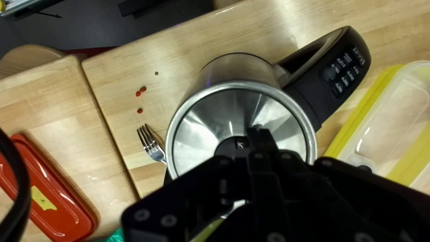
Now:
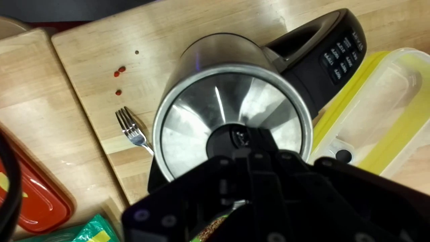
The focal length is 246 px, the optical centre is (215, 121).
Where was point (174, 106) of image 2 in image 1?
[184, 120]
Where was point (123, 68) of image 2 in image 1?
[144, 88]
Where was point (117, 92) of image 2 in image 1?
[138, 111]
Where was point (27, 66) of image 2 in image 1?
[60, 88]
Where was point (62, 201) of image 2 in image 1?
[87, 214]
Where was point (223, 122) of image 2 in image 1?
[229, 134]
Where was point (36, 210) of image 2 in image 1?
[63, 223]
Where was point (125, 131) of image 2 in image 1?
[146, 147]
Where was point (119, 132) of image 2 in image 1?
[140, 148]
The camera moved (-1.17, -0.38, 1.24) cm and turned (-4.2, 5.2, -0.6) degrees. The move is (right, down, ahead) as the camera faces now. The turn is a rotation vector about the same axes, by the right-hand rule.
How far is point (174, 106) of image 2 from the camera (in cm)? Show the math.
Match in image 1: (184, 120)
Lens distortion: small
Without the rotation = (184, 120) rotated by (4.2, -5.2, 0.6) degrees = (161, 101)
Disparity in x = 161 - 174 = -13 px
Pixels from centre = 161 - 215 = -54 px
Depth = (focal length · move right - pixels from centre · move ahead) / disparity = (246 · (-1.17) - (-54) · 1.24) / (-13) = (-287.82 - (-66.96)) / (-13) = -220.86 / (-13) = 17.0 cm
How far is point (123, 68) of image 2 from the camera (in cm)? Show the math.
Match in image 1: (144, 88)
Lens distortion: small
Without the rotation = (144, 88) rotated by (4.2, -5.2, 0.6) degrees = (118, 67)
Disparity in x = 118 - 123 = -5 px, too small to triangulate
Estimated depth ≈ 37.6 cm
